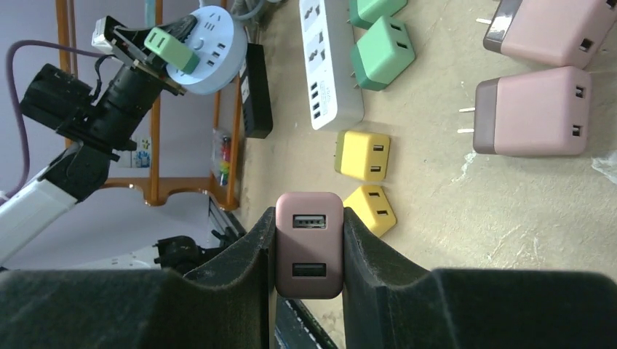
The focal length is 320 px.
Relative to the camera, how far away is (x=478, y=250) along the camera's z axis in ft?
0.67

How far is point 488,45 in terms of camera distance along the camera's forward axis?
0.17 meters

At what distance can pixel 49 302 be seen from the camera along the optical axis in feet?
0.11

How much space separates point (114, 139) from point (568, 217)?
500 mm

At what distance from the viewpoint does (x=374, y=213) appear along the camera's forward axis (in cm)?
25.9

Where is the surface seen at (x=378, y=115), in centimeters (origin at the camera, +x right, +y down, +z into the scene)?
(5.8, -5.8, 28.5)

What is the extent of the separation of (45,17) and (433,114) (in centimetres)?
77.0

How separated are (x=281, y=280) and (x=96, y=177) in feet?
1.42

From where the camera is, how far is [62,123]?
40.5 cm

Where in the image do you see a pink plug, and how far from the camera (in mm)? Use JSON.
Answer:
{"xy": [308, 243], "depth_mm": 115}

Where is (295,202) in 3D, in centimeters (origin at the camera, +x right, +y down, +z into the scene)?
(-0.7, 0.8, 11.8)

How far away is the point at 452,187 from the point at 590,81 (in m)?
0.10

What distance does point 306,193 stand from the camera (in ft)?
0.39

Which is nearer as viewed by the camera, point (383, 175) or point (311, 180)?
point (383, 175)

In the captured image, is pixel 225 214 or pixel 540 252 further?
pixel 225 214

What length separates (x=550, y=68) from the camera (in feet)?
0.50

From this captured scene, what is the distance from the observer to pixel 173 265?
1.750 feet

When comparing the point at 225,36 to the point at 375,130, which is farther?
the point at 225,36
